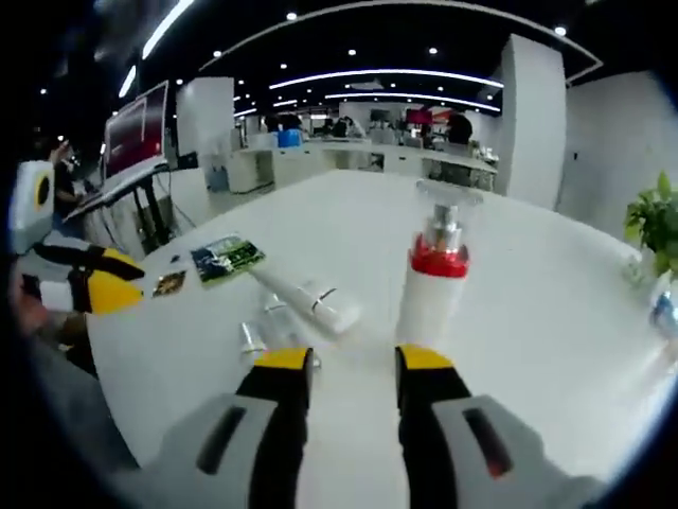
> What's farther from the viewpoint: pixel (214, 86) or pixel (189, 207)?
pixel (214, 86)
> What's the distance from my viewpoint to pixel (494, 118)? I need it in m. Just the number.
3.97
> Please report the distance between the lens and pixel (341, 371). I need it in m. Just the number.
0.19
